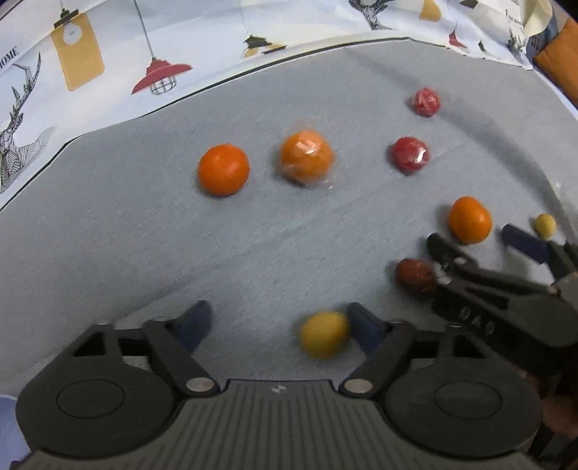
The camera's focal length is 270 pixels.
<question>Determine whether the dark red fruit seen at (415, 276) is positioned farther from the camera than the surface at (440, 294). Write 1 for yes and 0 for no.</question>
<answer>1</answer>
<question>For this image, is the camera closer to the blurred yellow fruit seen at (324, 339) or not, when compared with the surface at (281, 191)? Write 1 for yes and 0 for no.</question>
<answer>1</answer>
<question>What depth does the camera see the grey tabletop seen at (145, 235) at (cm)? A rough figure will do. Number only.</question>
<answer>18</answer>
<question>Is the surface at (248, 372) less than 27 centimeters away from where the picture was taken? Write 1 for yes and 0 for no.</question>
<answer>1</answer>
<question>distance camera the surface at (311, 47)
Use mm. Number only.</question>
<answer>284</answer>
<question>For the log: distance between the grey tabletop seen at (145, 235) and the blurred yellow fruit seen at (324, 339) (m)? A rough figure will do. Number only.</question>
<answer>0.14</answer>
